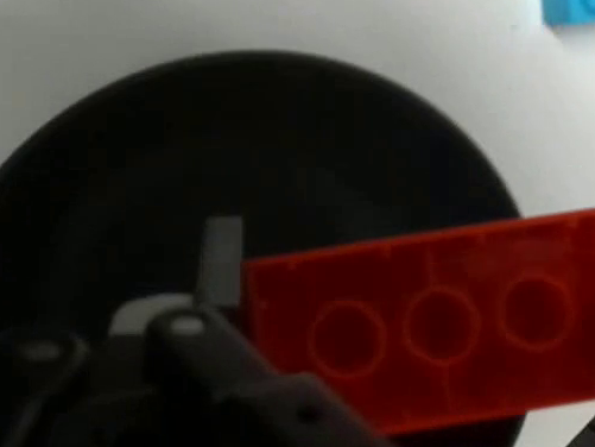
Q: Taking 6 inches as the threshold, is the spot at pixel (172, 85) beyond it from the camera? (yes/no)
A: Yes.
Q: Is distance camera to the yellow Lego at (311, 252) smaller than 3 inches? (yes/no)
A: I can't answer that: there isn't a yellow Lego in the photo.
